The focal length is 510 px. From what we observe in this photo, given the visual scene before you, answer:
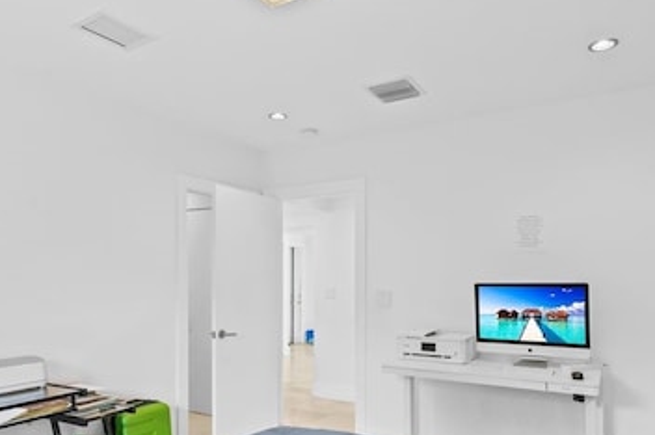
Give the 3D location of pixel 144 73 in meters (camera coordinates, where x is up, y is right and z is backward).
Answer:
(0.78, -1.02, -2.97)

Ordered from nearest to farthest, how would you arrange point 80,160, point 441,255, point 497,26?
point 497,26, point 80,160, point 441,255

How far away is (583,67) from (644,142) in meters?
0.69

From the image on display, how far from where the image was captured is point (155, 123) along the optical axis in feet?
12.0

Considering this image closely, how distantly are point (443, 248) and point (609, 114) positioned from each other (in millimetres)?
1332

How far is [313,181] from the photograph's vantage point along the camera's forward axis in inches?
173

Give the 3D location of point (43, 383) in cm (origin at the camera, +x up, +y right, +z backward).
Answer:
(-87, -147, -256)

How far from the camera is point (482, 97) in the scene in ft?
11.2

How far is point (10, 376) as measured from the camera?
7.88ft

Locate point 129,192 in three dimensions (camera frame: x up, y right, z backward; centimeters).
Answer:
(15, -131, -342)

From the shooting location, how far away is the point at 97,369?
310cm

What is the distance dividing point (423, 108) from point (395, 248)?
1.04m

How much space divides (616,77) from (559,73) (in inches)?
14.2

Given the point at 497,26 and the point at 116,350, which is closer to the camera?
the point at 497,26

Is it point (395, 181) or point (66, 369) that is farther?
point (395, 181)

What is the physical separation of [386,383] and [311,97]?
216 centimetres

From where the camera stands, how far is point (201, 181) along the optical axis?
3970 mm

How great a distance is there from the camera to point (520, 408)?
3386 mm

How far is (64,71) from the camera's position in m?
2.94

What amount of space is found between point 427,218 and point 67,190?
2433 millimetres

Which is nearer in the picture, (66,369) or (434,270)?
(66,369)

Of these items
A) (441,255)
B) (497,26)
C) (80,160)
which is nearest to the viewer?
(497,26)

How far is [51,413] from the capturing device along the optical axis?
2294 millimetres
